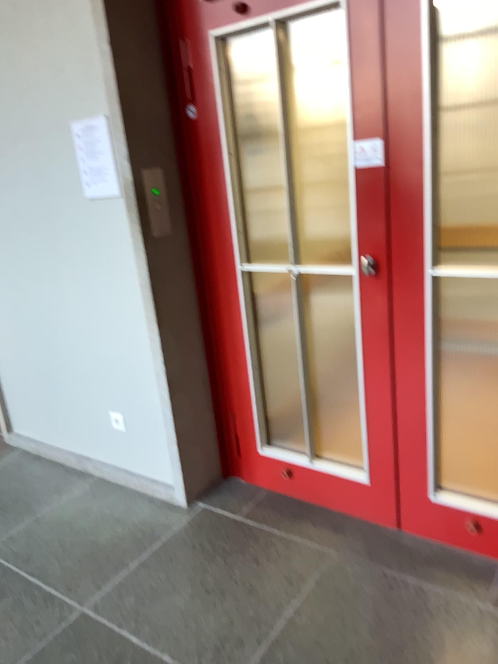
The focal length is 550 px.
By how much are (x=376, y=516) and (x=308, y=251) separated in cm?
112

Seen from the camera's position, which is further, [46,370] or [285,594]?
[46,370]

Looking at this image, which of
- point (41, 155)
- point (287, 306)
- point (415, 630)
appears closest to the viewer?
point (415, 630)

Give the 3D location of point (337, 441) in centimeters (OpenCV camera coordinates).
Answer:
(47, 59, 294)

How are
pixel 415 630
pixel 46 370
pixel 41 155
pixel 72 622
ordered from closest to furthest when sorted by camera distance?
pixel 415 630
pixel 72 622
pixel 41 155
pixel 46 370

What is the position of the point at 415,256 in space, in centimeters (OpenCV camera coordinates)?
(55, -24, 182)

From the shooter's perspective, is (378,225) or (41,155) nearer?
(378,225)

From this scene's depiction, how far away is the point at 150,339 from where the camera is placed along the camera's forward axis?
2.33 m

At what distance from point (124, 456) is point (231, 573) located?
0.91 meters

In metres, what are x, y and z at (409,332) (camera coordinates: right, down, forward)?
(0.56, 0.01, 1.91)

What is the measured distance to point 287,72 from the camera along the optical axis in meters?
1.93

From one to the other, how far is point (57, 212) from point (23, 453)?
152 centimetres

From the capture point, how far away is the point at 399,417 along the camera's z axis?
2.05 metres

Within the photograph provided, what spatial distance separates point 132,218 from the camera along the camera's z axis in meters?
2.19

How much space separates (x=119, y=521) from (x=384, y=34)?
7.20 feet

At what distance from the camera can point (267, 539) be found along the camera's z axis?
2.27 m

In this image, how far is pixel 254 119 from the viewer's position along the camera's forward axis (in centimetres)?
249

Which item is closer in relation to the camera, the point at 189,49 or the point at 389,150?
the point at 389,150

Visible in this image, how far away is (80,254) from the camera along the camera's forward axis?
2.48m

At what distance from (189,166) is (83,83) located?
51cm

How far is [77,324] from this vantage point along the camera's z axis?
2648 mm

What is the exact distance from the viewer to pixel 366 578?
2006 mm

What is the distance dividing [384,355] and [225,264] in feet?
2.49
